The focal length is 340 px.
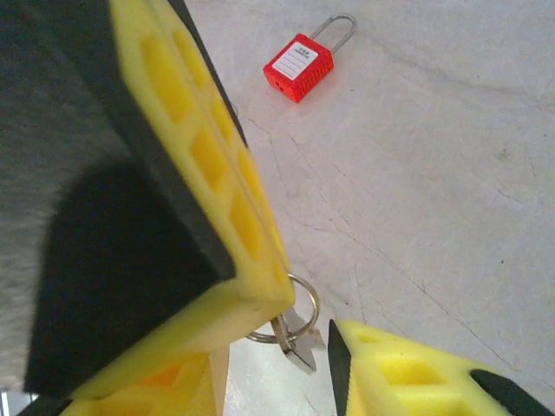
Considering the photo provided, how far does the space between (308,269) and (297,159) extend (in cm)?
8.7

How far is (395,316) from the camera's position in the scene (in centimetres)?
21.1

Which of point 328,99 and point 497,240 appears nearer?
point 497,240

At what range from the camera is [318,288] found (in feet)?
0.758

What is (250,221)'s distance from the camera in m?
0.056

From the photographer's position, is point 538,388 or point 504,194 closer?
point 538,388

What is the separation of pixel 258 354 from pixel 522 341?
0.156 m

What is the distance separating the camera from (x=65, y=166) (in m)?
0.030

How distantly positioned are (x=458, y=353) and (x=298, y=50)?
0.803 ft

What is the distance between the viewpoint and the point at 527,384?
180 mm

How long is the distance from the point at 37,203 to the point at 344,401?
7.2 cm

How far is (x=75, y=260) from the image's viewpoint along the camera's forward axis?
35mm

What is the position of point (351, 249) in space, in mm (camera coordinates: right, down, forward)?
(53, 27, 233)

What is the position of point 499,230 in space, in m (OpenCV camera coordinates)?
(0.139, 0.013, 0.209)

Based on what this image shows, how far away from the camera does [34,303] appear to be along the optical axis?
0.038 m

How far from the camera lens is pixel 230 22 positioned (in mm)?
346

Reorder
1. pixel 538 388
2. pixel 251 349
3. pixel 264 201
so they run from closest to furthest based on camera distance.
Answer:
pixel 264 201 < pixel 538 388 < pixel 251 349
